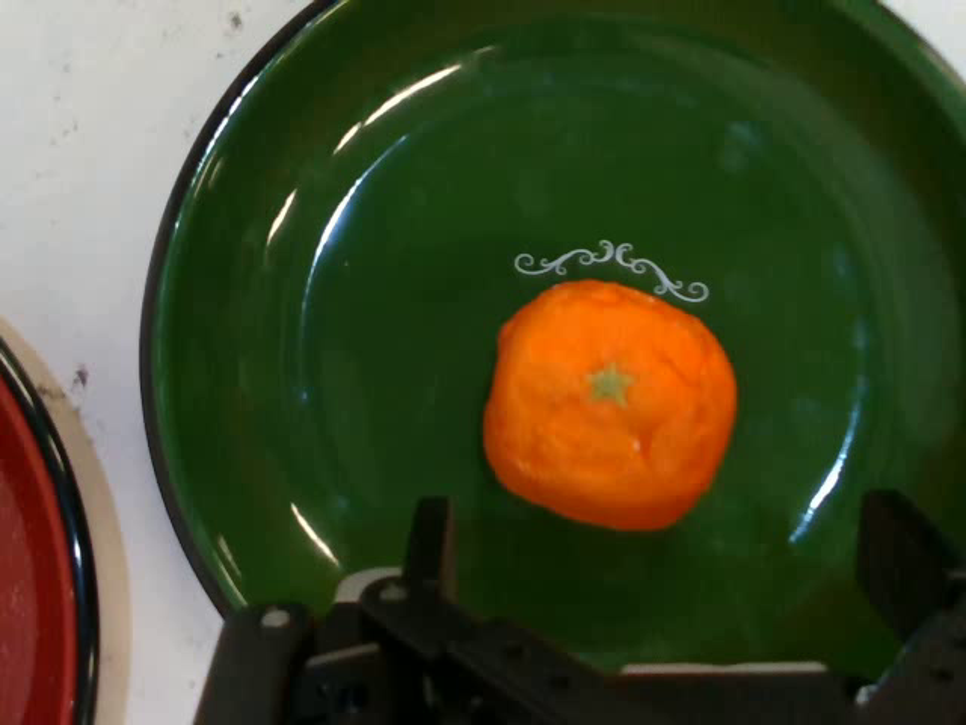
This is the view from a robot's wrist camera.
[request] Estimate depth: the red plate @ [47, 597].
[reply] 0.248 metres
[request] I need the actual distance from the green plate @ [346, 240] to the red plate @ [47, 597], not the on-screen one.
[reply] 0.126 metres
